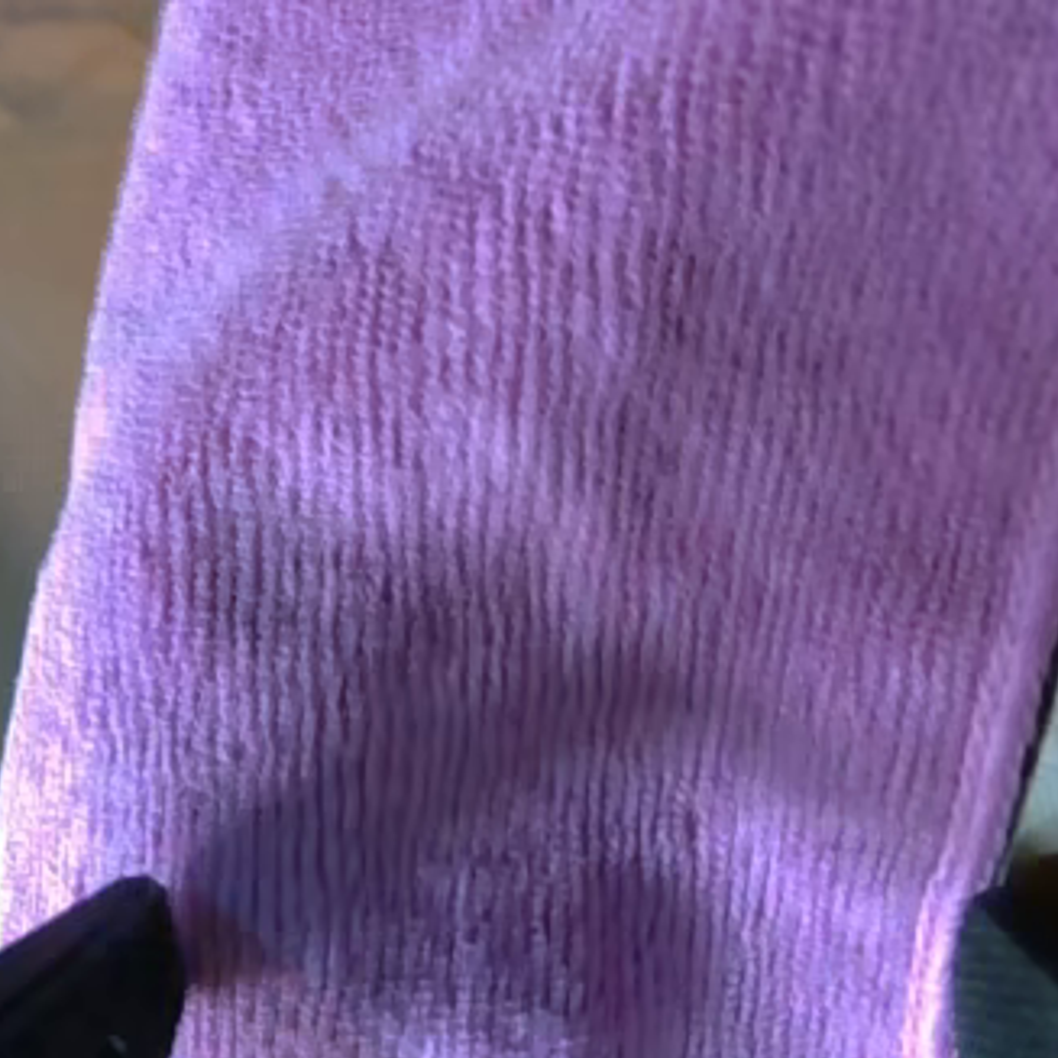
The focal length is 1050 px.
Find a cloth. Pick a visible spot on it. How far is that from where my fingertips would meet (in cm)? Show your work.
Where the fingertips would meet: at (561, 963), depth ≈ 9.5 cm
Cloth: at (626, 296), depth ≈ 9.0 cm
Forward = object depth − fingertip depth = 9.0 − 9.5 = -0.5 cm
Right of the fingertips ≈ 0.6 cm
Down from the fingertips ≈ -5.9 cm
Distance = √(forward² + right² + down²) = √((-0.5)² + 0.6² + (-5.9)²) = 6.0 cm
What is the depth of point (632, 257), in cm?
8.9
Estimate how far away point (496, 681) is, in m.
0.10
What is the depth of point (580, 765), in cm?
9.9
